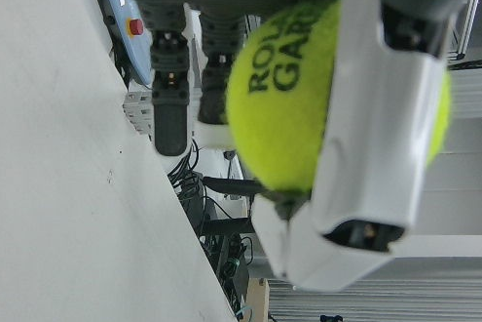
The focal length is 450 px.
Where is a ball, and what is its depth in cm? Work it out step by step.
Position in the image: (280, 73)
Edges: (265, 185), (289, 8)
Size in pixels = sqrt((289 - 265)^2 + (185 - 8)^2) = 179 px
True size: about 4.3 cm
Depth = focal length * true size / size in pixels = 450 * 4.3 / 179 = 10.8 cm
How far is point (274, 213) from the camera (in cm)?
10.7
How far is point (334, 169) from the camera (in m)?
0.082
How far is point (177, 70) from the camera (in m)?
0.200
